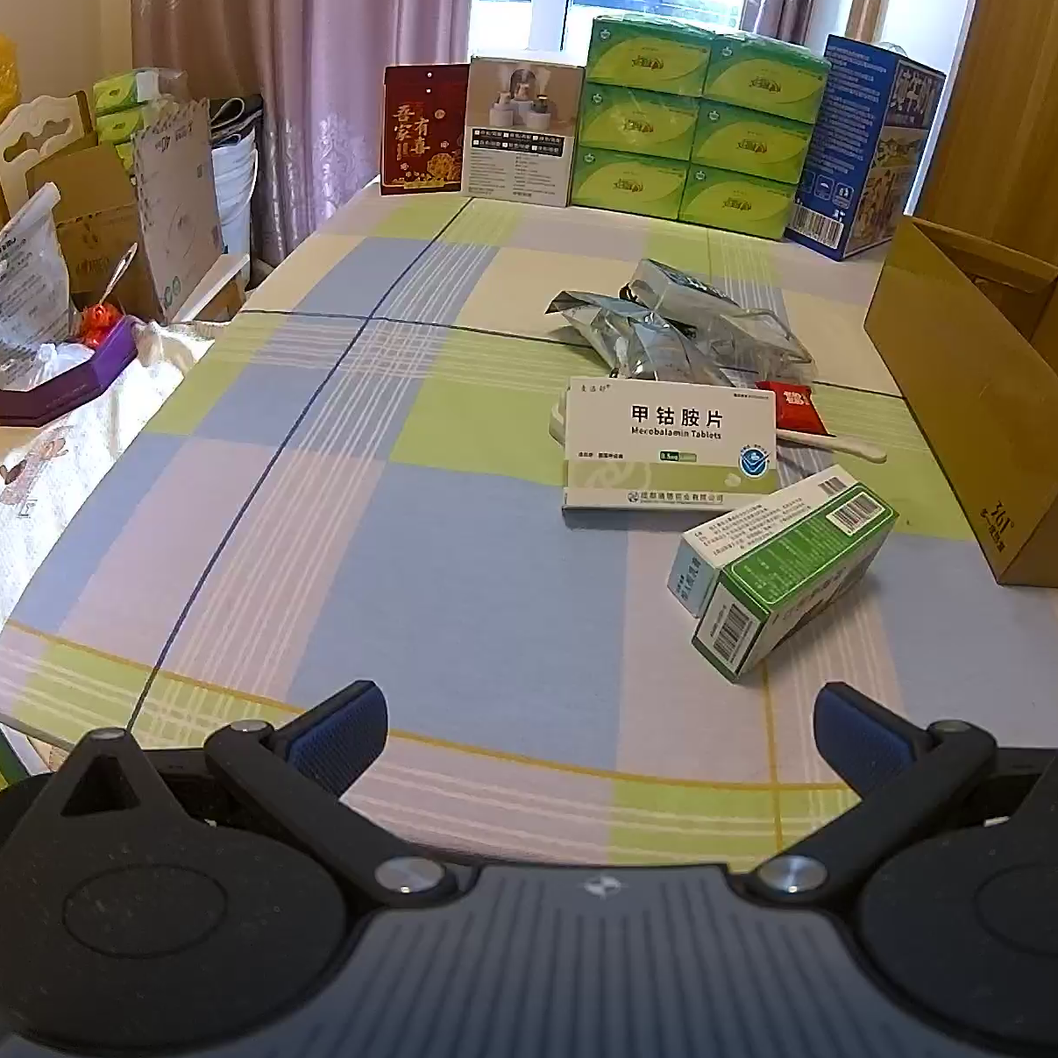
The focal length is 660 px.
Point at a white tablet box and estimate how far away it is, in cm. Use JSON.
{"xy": [672, 445], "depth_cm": 35.3}
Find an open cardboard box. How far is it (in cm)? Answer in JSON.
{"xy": [1054, 428], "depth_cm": 31.7}
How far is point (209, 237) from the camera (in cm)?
116.7
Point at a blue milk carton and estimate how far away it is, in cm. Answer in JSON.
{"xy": [869, 147], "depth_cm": 60.9}
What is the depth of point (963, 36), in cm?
59.6
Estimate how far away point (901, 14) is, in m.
0.755
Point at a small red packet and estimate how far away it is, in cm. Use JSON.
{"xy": [795, 403], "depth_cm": 44.3}
